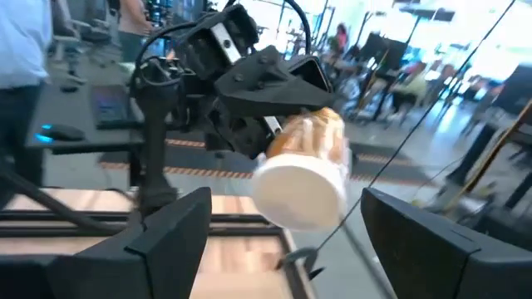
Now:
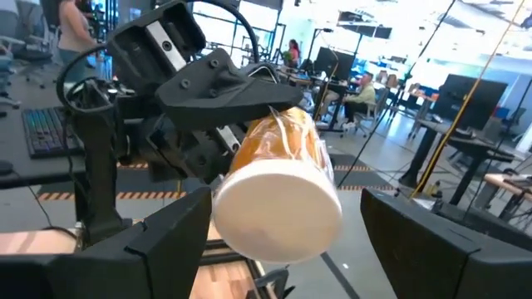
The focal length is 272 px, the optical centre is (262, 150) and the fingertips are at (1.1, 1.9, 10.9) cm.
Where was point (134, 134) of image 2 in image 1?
[194, 107]
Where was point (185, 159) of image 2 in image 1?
[235, 138]
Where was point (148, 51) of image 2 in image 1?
[211, 47]
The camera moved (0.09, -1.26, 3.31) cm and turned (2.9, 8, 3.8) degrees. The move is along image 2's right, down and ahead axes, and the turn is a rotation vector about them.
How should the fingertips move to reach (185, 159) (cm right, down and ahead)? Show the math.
Match in image 1: (235, 138)
Lens distortion: small
Without the rotation = (235, 138) rotated by (-2.9, -8, -3.8) degrees = (196, 155)
Parallax in x = 196 - 185 = 11 px
Pixels from centre = 196 - 262 = -66 px
Depth = (focal length * move right - pixels from centre * move ahead) / parallax = (272 * 0.09 - (-66) * 3.31) / 11 = (24.48 - (-218.46)) / 11 = 242.94 / 11 = 22.1 cm
Right of the camera = (x - centre x) * depth / focal length = (185 - 262) * 22.1 / 272 = -6.3 cm
Down from the camera = (y - centre y) * depth / focal length = (159 - 150) * 22.1 / 272 = 0.7 cm
Offset = (right, down, depth) - fingertips = (-6.3, 0.7, 22.1) - (1.1, 1.9, 10.9) = (-7.4, -1.2, 11.2) cm
Would closing now pinch that exact spot? no
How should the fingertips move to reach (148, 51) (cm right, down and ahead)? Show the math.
Match in image 1: (211, 47)
Lens distortion: small
Without the rotation = (211, 47) rotated by (-2.9, -8, -3.8) degrees = (165, 64)
Parallax in x = 165 - 148 = 17 px
Pixels from centre = 165 - 262 = -97 px
Depth = (focal length * move right - pixels from centre * move ahead) / parallax = (272 * 0.09 - (-97) * 3.31) / 17 = (24.48 - (-321.07)) / 17 = 345.55 / 17 = 20.3 cm
Right of the camera ~ -8.7 cm
Down from the camera ~ -7.5 cm
Offset = (right, down, depth) - fingertips = (-8.7, -7.5, 20.3) - (1.1, 1.9, 10.9) = (-9.8, -9.4, 9.4) cm
Would closing now pinch that exact spot? no
